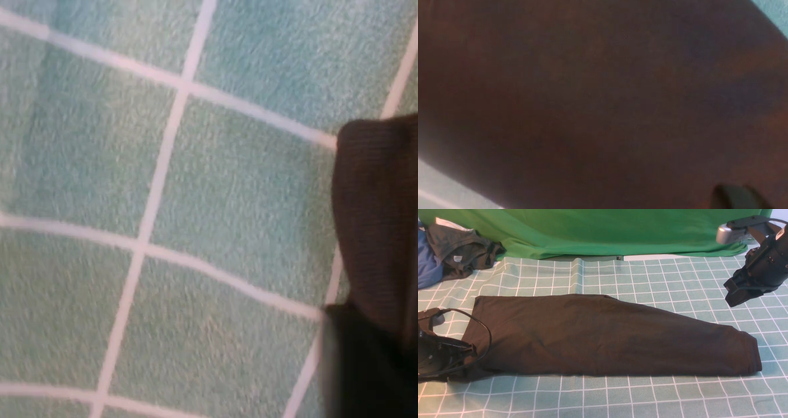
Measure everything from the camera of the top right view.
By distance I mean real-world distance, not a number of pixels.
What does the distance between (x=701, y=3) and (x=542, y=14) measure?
6.6 cm

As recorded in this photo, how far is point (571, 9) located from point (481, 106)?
58mm

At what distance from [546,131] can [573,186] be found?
2.7cm

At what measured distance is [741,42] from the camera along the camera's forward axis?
25.1cm

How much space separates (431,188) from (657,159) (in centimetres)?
10.4

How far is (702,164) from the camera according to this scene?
0.865 ft

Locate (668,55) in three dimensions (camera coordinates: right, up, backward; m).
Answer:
(0.027, 0.020, -0.254)

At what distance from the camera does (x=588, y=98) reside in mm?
259

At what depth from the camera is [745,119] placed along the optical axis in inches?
10.16

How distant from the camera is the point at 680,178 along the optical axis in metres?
0.265

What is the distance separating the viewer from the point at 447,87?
0.259m

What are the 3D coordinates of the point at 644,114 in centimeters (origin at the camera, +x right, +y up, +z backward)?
(1.8, -0.4, -25.9)

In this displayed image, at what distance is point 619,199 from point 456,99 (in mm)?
83

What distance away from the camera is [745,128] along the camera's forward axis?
259 millimetres

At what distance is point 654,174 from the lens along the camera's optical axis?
265 mm

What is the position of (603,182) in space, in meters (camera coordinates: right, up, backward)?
(0.000, -0.034, -0.266)

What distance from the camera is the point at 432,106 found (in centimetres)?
26.0
